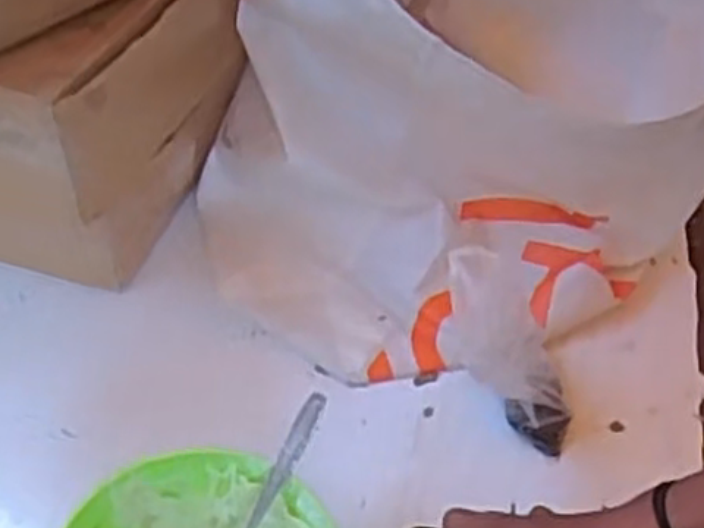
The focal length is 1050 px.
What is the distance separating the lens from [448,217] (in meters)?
0.74

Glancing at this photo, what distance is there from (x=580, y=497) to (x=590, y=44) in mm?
363

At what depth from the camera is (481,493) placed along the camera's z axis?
66.9cm

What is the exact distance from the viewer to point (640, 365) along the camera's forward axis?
2.378 ft

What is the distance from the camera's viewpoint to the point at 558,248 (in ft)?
2.48

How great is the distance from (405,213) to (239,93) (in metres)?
0.15

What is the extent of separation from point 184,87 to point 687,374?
1.297 feet

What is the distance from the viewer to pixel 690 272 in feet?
2.54

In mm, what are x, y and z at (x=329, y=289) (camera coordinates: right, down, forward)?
(-16, 18, 757)

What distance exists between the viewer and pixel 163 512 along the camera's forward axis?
61.1 centimetres

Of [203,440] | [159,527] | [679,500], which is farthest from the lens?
[203,440]

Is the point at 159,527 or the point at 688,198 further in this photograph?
the point at 688,198

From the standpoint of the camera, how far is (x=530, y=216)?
2.521 feet

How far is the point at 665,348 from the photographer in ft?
2.42

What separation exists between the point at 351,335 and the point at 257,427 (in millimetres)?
91

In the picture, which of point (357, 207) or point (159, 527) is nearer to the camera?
point (159, 527)

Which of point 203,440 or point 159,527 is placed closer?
point 159,527

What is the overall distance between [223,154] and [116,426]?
0.697 feet

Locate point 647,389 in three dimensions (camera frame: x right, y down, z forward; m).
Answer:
(0.201, 0.085, 0.712)

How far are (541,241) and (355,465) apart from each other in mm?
216

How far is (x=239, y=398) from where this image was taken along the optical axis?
71.4 cm

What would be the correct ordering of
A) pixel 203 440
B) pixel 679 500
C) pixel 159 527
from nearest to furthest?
pixel 679 500 < pixel 159 527 < pixel 203 440

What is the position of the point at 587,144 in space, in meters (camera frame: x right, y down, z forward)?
(0.140, -0.071, 0.618)
